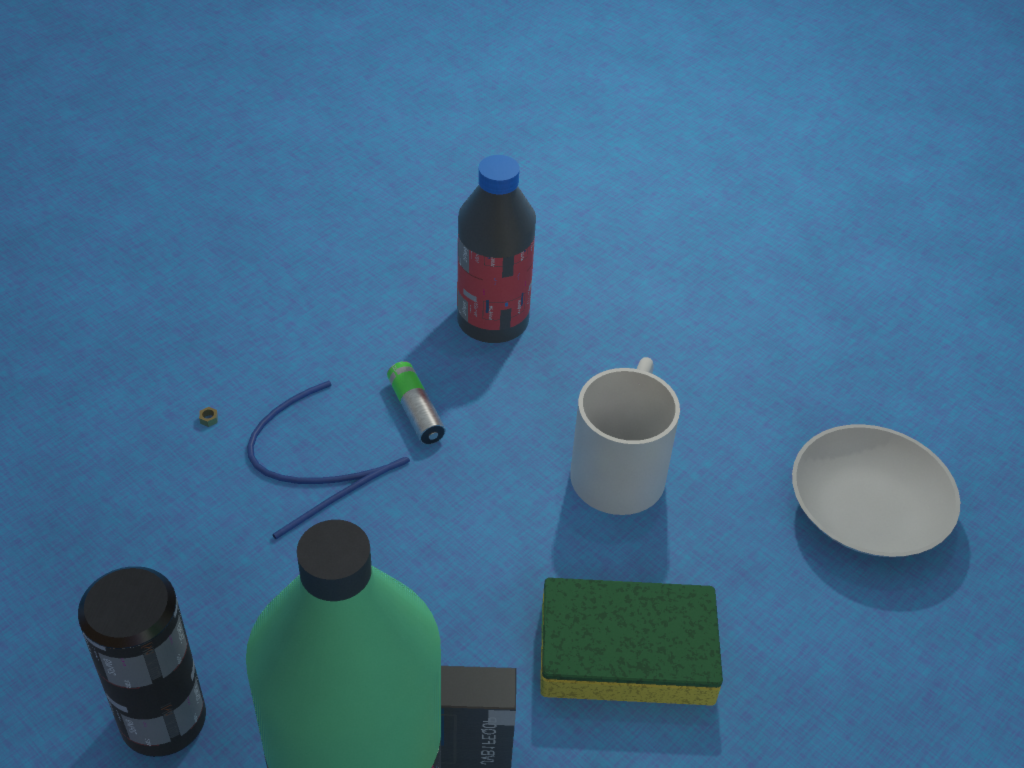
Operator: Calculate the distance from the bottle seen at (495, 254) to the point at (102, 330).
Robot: 32.5cm.
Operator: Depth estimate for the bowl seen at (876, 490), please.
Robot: 96.4cm.
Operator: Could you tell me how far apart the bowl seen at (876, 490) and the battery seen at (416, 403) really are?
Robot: 34.5cm.
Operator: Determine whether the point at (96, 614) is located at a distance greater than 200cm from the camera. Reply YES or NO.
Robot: NO.
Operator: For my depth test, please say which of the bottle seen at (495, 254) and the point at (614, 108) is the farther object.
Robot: The point at (614, 108).
